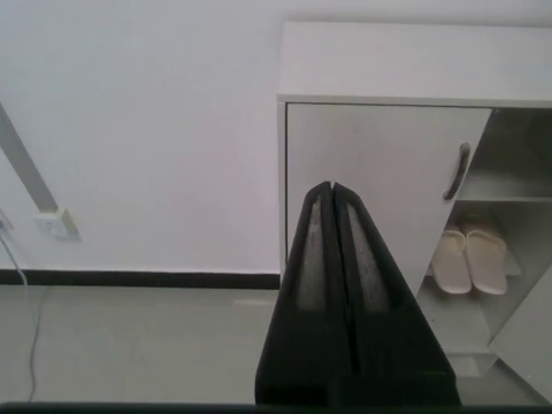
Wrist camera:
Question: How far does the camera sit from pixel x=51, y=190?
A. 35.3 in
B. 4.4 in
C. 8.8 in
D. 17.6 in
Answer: A.

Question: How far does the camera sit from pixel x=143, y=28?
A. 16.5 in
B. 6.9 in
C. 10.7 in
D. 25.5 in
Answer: D.

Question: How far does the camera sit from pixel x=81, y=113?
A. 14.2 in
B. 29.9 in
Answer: B.

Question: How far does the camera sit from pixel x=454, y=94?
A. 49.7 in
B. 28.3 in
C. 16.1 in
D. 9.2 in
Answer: C.

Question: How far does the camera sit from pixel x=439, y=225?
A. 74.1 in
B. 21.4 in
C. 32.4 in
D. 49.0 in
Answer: B.

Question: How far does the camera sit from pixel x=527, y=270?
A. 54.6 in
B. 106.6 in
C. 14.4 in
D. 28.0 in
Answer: D.

